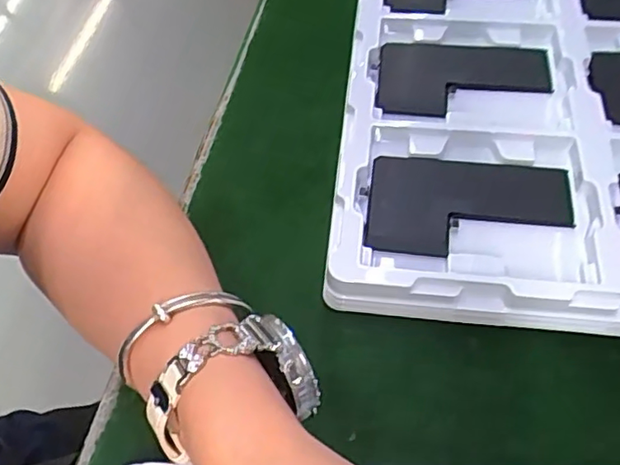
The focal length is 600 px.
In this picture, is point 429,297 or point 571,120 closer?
point 429,297

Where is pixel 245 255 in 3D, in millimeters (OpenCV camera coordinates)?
(-36, 13, 337)

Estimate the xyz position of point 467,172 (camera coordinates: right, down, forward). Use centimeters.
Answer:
(8.8, -3.3, 33.6)

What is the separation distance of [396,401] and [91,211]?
0.170 metres

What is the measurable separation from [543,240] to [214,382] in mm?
188

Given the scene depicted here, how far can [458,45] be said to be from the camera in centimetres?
39.7

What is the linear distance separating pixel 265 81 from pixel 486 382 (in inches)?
10.02

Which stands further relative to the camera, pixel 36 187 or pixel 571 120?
pixel 571 120

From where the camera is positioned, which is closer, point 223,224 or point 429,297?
point 429,297

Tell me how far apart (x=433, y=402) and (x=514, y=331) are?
57 mm

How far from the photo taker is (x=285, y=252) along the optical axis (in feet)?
1.095

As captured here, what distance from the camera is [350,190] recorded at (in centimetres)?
32.2

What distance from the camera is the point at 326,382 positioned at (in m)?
0.292

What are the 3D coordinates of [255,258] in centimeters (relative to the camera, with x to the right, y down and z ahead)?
(-3.1, 1.4, 33.5)

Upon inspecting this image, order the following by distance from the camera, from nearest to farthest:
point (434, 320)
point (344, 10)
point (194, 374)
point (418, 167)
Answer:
1. point (194, 374)
2. point (434, 320)
3. point (418, 167)
4. point (344, 10)

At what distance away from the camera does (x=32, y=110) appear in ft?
1.009

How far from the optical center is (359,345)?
0.306 m

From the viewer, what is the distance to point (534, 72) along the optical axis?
1.234 ft

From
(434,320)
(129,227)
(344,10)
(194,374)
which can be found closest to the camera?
(194,374)

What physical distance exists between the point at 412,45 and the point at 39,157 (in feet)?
0.787

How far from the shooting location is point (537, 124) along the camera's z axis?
34.9 cm

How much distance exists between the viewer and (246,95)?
0.418 meters

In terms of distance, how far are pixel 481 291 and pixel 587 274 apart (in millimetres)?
54
